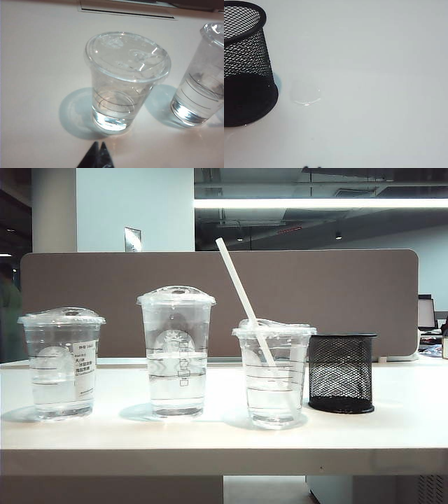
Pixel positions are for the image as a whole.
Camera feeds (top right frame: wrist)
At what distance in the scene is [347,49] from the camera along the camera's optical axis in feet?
1.247

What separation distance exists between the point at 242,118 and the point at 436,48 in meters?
0.282

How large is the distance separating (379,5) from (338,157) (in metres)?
0.353

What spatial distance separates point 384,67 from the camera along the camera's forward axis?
345 mm

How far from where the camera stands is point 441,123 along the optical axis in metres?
0.270

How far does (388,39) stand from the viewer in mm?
401

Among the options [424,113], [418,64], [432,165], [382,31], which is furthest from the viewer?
[382,31]

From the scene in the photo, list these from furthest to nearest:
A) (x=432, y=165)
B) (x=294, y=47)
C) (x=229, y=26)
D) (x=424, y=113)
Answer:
1. (x=294, y=47)
2. (x=424, y=113)
3. (x=229, y=26)
4. (x=432, y=165)

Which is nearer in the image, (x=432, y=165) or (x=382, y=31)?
(x=432, y=165)

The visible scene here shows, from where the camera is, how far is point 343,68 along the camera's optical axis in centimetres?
34.4

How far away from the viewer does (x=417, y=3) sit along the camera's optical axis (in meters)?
0.507

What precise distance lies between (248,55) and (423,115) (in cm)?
18.6

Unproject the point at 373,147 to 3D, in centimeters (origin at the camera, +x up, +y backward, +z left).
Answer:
(-6.0, -24.7, -3.5)

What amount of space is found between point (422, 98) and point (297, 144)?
150 millimetres

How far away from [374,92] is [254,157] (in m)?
0.148

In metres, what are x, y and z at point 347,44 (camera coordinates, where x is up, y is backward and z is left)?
(0.060, -0.390, -0.017)

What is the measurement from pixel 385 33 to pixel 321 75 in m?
0.148

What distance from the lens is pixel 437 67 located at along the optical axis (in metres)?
0.343

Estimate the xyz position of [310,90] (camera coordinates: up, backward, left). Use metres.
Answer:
(-0.007, -0.310, 0.030)

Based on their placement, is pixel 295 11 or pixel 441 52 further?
pixel 295 11

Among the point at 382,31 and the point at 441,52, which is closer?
the point at 441,52

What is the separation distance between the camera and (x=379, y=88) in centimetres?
31.2

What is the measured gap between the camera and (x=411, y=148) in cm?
24.6
